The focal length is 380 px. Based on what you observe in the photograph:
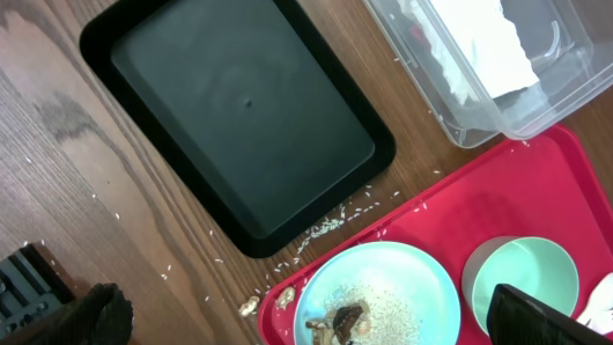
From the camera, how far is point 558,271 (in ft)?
1.346

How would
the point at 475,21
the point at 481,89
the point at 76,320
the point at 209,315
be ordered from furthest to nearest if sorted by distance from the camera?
the point at 209,315, the point at 475,21, the point at 481,89, the point at 76,320

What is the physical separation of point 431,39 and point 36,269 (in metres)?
0.454

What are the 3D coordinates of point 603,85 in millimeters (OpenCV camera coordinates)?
(258, -76, 320)

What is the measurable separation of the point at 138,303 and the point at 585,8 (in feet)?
1.867

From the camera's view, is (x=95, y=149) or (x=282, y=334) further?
(x=282, y=334)

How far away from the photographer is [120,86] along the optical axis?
1.263ft

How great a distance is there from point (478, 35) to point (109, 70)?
38.2 cm

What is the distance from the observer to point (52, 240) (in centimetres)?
39.4

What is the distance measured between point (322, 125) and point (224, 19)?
14.9 centimetres

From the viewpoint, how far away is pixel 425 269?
1.385 ft

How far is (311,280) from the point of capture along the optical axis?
0.408m

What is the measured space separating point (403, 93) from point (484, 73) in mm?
87

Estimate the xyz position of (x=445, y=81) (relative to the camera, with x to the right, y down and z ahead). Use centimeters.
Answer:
(14.2, -9.2, 37.9)

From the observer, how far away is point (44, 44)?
0.374 metres

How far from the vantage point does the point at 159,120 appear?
391 mm

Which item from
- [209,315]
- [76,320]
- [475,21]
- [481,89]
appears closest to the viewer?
[76,320]

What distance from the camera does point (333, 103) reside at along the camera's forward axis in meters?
0.403

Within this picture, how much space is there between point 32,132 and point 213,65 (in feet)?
0.642

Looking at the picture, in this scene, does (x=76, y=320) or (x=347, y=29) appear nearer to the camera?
(x=76, y=320)

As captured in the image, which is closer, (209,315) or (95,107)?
(95,107)

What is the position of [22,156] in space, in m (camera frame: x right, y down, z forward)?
(-0.291, -0.016, 0.383)

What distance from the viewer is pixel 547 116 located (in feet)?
1.041
